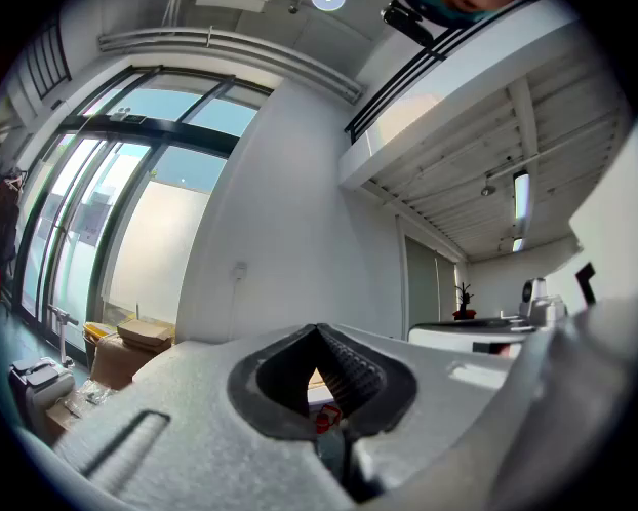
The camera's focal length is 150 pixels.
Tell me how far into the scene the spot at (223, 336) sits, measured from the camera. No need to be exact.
About 87 cm.
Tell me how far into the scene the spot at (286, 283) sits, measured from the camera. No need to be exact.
About 117 cm.
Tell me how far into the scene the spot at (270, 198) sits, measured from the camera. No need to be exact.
About 123 cm.
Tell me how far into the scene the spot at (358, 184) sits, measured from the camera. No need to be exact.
About 162 cm.
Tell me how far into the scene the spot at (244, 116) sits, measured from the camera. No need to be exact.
About 155 cm.
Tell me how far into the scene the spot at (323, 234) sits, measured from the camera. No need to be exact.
About 143 cm.
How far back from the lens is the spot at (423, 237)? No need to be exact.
I'd say 271 cm.
